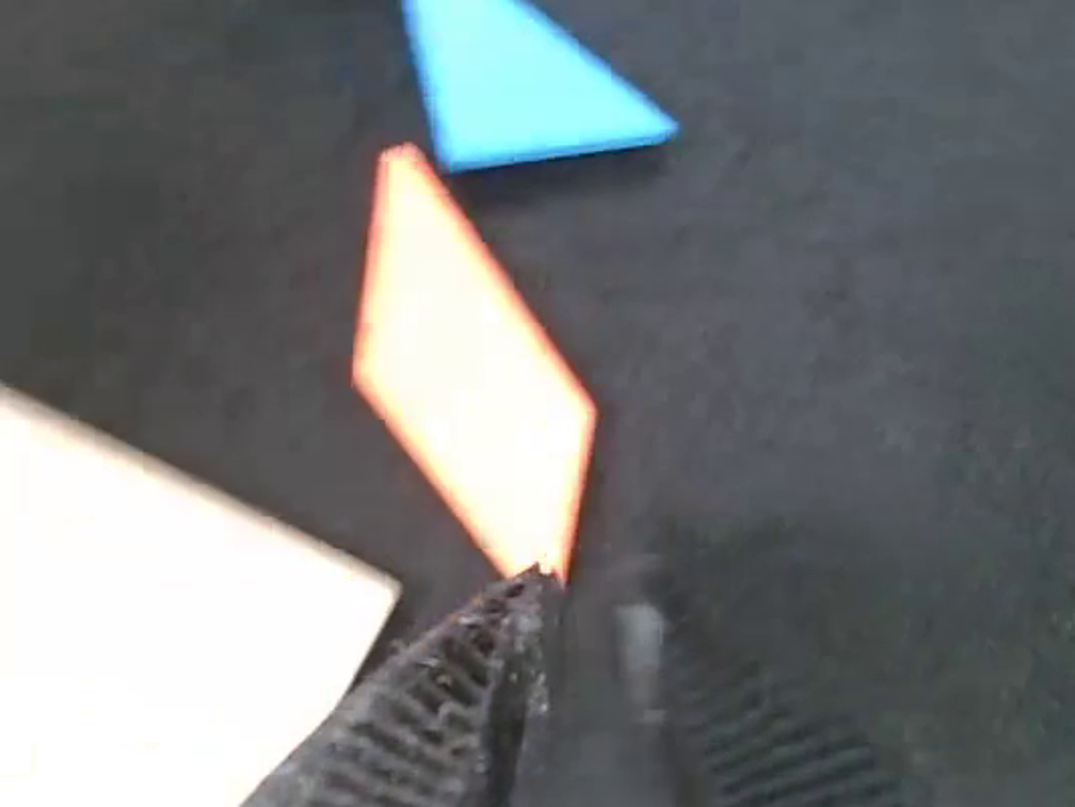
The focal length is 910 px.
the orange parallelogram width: 3.0 centimetres.
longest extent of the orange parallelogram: 6.0 centimetres.
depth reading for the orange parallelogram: 14.9 centimetres.
